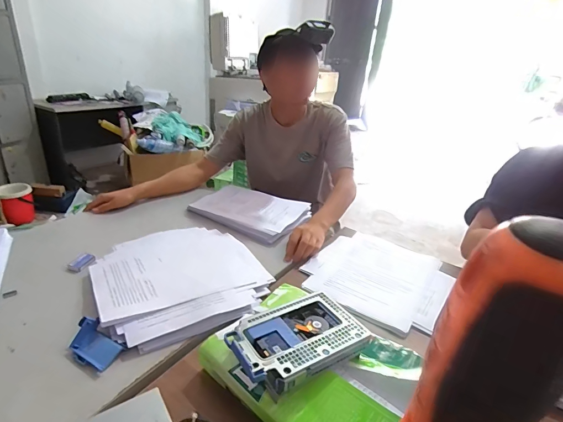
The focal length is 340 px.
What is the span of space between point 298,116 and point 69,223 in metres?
0.805

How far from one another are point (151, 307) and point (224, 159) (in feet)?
2.417

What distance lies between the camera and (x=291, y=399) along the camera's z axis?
44.0cm

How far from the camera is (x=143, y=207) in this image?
104.0 centimetres

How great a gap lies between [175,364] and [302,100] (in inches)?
36.56

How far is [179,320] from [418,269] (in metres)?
0.568

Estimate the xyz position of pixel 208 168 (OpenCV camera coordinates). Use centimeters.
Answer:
(-26.8, -15.5, 122.0)

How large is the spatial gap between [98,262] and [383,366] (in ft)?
1.992

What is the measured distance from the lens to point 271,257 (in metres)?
0.876

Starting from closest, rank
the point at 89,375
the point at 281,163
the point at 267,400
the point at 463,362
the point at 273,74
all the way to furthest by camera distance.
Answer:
the point at 463,362
the point at 267,400
the point at 89,375
the point at 273,74
the point at 281,163

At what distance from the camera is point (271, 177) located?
1296 mm

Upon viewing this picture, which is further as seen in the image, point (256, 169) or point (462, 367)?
point (256, 169)

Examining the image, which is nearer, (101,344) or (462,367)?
(462,367)

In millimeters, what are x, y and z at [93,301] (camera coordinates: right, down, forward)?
(-350, 167, 611)

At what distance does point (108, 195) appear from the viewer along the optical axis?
39.01 inches

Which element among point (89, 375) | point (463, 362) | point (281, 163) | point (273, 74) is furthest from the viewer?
point (281, 163)

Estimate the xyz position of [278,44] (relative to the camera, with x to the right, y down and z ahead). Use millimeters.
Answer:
(-14, -527, 1090)

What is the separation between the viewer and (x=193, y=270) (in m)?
0.722

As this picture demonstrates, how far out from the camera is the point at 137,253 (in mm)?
752

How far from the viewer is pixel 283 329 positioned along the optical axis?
1.628ft

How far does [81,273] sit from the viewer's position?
72.9 cm

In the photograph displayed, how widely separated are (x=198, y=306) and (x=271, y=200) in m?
0.532

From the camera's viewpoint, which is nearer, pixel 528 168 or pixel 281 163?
pixel 528 168
